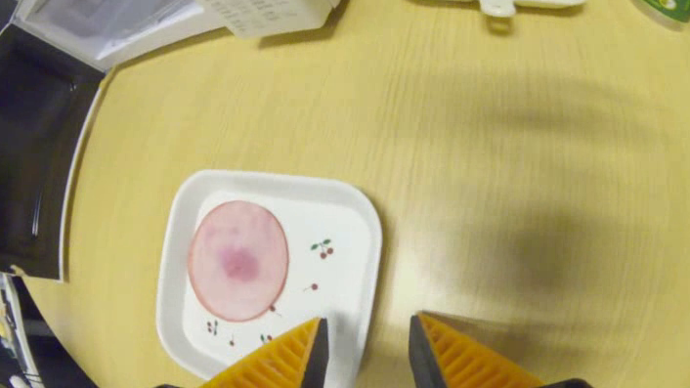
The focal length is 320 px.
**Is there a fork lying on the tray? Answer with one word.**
No

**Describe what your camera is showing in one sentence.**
Two orange gripper fingers reach over a light wooden table, where a round pink slice that looks like ham sits on a white tray decorated with cherries, with a dark open container and some white objects around the edges.

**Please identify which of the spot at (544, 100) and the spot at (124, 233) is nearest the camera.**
The spot at (544, 100)

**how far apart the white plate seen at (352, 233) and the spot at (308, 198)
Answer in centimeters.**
3.5 cm

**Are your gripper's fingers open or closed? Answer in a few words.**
Open, with a gap between them.

